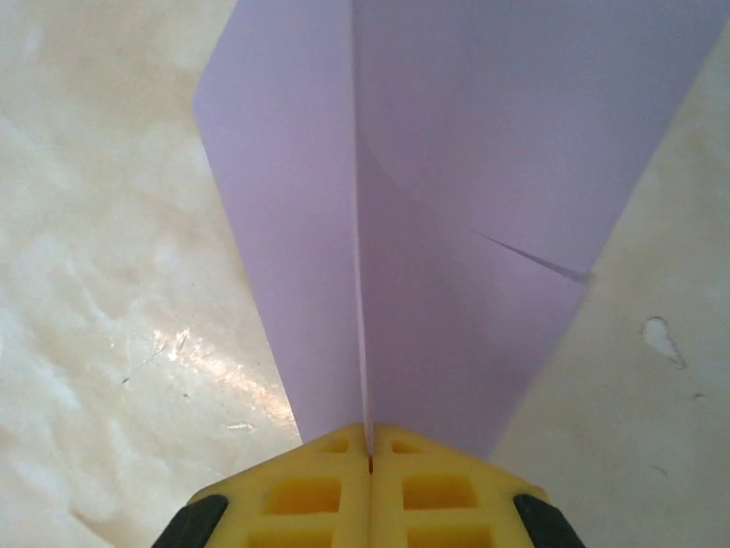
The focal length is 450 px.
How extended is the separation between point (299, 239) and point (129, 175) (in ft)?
0.15

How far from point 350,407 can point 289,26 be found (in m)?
0.09

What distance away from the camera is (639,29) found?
0.09 m

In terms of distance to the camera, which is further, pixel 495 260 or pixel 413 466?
pixel 495 260

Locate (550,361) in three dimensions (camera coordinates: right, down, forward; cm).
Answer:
(4.0, 1.8, 9.7)

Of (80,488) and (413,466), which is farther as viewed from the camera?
(80,488)

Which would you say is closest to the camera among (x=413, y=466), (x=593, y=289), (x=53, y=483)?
(x=413, y=466)

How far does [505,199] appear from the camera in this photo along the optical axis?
0.10m

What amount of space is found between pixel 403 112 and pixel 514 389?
0.07m

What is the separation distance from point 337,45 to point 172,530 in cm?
9.8

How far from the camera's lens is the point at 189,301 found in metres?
0.11

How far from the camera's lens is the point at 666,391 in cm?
9.3

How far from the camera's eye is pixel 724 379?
0.09 metres

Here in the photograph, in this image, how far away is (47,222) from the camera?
0.373ft

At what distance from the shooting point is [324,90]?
0.10 metres

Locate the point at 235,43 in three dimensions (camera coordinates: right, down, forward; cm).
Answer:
(-3.1, -5.5, 10.5)

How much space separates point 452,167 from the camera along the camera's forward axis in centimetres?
9.8
